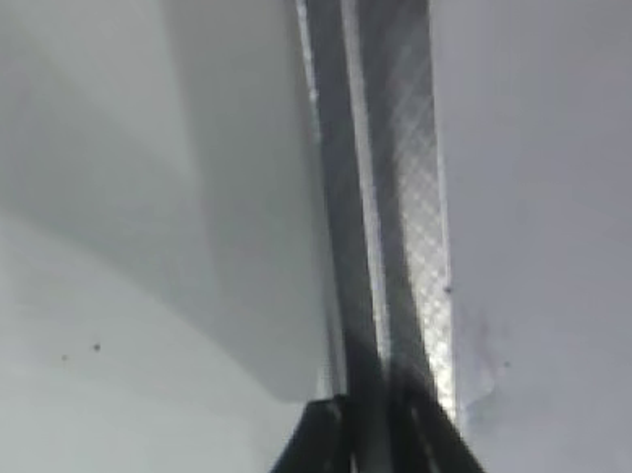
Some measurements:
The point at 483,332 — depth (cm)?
17.8 cm.

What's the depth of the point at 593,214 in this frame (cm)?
16.9 cm.

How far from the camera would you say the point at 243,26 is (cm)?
13.3 cm.

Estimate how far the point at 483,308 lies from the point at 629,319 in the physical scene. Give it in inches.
1.4 in.

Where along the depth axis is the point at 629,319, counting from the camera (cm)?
18.0 cm.

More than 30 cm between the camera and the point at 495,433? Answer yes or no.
No.

